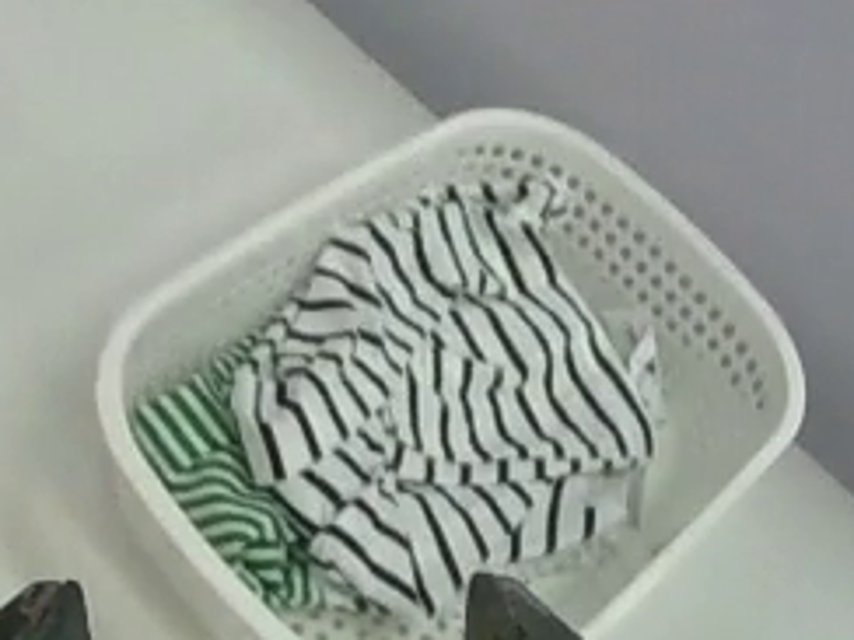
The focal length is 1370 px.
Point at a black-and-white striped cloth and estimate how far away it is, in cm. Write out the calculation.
Pixel: (442, 410)
Opposite edges: (341, 232), (547, 553)
Span in the image = sqrt((547 - 341)**2 + (553 - 232)**2) = 381 px
Physical span ~ 18.9 cm
Depth = focal length * physical span / span in the image = 1370 * 18.9 / 381 = 68.0 cm
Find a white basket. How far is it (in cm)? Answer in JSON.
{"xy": [740, 340], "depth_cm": 72.2}
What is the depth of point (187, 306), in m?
0.62
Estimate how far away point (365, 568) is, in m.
0.62
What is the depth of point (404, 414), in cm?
67.3
